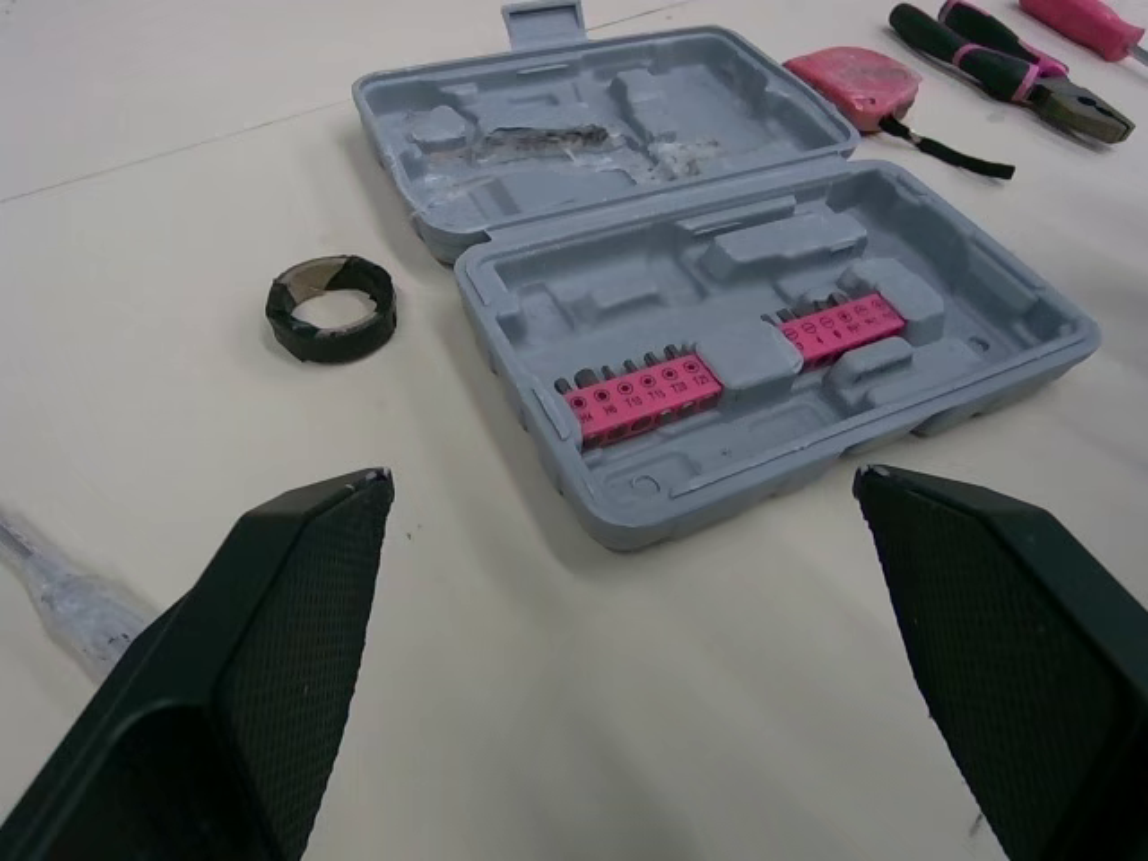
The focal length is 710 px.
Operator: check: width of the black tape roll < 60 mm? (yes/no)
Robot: Yes
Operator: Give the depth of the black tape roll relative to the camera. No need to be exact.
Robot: The camera's distance to the black tape roll comes out to 253 mm.
